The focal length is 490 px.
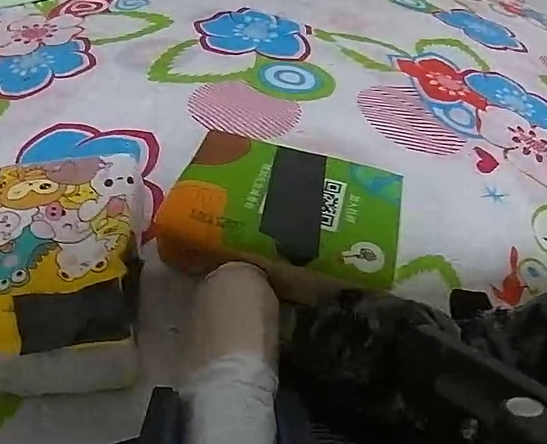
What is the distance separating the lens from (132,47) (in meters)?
0.278

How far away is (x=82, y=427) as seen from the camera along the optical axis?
0.117m

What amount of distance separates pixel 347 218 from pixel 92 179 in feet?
0.267

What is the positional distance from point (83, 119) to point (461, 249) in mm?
177

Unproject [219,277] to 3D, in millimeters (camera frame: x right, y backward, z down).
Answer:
(-15, -138, 16)

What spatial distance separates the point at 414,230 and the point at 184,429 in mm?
121

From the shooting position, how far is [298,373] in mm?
127

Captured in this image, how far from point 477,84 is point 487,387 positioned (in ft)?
0.850

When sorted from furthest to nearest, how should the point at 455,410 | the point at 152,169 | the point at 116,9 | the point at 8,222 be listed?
the point at 116,9, the point at 152,169, the point at 8,222, the point at 455,410

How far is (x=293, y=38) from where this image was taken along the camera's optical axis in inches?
12.02

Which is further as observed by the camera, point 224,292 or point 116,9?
point 116,9

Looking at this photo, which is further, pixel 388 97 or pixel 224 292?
pixel 388 97

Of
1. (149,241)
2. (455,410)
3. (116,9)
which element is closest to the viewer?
(455,410)

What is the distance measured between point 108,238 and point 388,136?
15.0 centimetres

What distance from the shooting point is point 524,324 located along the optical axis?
0.344 ft

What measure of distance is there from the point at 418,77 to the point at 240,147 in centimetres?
16.8

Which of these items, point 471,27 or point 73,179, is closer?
point 73,179

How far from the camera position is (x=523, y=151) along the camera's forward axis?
24.7 centimetres

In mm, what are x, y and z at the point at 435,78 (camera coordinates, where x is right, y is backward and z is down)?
(104, -292, -92)

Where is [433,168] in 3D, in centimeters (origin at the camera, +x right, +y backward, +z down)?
(7.4, -21.9, -2.6)

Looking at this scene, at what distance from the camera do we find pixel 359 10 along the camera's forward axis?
1.207ft

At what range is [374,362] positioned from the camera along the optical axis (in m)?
0.121

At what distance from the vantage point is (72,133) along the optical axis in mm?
210
